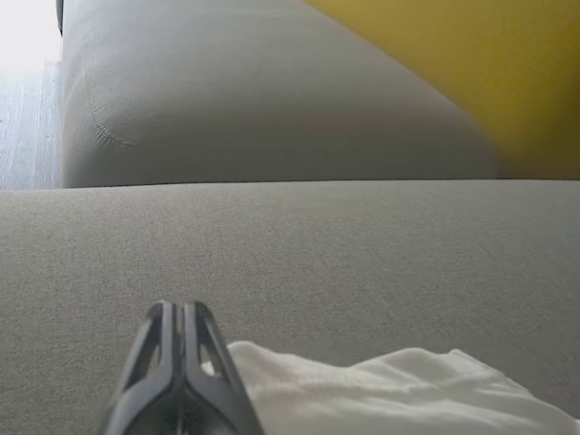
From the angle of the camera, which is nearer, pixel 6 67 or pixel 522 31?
pixel 522 31

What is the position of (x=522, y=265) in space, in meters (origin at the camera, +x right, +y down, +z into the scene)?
(0.153, 0.033, 0.354)

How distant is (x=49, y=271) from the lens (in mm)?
251

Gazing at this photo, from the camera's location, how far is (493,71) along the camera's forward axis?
74.1 cm

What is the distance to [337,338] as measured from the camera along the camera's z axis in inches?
10.17

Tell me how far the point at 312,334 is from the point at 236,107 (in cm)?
37.0

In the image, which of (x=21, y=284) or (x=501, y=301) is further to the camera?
(x=501, y=301)

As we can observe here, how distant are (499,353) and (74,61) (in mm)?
651

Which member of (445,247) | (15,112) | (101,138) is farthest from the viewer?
(15,112)

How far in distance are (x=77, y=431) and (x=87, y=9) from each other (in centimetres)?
84.2

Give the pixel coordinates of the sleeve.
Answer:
(387, 426)

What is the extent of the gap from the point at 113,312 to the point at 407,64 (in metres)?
0.777

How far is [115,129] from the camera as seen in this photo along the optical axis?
500 millimetres

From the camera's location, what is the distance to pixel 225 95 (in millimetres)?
568

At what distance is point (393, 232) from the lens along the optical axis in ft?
1.171

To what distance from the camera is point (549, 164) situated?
71.1cm

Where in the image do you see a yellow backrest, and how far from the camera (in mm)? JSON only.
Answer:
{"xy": [519, 26], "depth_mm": 706}

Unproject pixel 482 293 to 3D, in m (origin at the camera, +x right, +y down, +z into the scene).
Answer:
(0.115, 0.047, 0.317)

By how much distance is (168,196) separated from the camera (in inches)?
13.78
